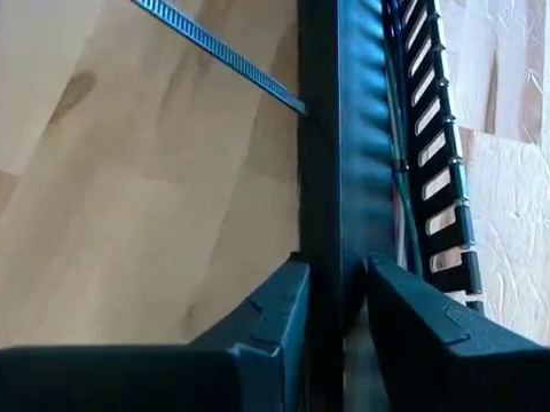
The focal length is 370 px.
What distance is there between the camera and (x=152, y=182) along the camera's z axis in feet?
0.535

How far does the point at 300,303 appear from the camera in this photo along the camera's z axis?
7.7 centimetres

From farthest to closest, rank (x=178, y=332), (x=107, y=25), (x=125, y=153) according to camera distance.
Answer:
1. (x=107, y=25)
2. (x=125, y=153)
3. (x=178, y=332)

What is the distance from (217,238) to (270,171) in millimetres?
37

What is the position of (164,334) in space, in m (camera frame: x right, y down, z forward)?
(-0.042, 0.049, 0.144)

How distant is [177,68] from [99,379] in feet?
0.553

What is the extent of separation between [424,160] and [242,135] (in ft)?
0.260

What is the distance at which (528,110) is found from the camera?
171mm

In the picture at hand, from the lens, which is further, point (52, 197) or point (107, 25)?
point (107, 25)

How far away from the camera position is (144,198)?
6.34 inches

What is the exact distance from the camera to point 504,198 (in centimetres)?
15.8

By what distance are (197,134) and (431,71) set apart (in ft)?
0.335

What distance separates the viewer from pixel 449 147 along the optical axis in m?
0.124

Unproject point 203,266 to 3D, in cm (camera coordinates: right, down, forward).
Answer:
(-2.8, 2.4, 15.2)

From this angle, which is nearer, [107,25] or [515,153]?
[515,153]

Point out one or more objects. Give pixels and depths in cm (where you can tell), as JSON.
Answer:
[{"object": "ribbed zip tie", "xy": [219, 52]}, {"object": "black slotted channel", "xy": [339, 137], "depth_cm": 10.9}]

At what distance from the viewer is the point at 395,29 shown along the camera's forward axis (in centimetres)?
15.7

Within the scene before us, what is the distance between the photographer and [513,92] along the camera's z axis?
0.571 ft
